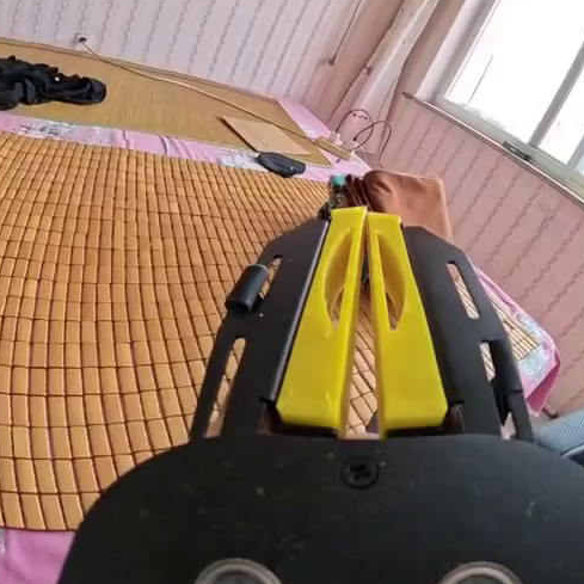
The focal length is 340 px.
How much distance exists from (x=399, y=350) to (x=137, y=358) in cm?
45.7

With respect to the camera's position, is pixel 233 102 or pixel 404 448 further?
pixel 233 102

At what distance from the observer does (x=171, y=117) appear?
1.086 metres

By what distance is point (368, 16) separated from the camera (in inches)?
63.90

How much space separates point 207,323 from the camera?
0.546 metres

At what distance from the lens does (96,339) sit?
447 mm

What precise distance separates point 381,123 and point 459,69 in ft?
2.119

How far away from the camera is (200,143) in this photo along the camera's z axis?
3.357 feet

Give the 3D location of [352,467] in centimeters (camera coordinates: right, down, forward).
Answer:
(0.9, 3.1, 5.6)

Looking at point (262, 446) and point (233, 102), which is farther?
point (233, 102)

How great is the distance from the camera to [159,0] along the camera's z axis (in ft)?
4.096

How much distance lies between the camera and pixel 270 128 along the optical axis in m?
1.388

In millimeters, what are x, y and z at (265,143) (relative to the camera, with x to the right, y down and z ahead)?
(-118, -558, 1217)

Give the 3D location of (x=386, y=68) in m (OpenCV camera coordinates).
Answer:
(0.546, -1.381, 1.717)

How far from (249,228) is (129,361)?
1.417 ft

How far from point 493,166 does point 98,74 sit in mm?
1948

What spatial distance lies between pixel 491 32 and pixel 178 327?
2.291 meters

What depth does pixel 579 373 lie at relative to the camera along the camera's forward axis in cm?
116.9

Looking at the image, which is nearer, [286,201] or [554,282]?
[286,201]

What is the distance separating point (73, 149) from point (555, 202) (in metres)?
1.834

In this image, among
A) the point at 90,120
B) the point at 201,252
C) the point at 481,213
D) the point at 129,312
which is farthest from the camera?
the point at 481,213

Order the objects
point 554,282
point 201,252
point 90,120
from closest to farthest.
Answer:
point 201,252, point 90,120, point 554,282

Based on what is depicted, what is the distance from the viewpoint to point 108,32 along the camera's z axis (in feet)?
4.228
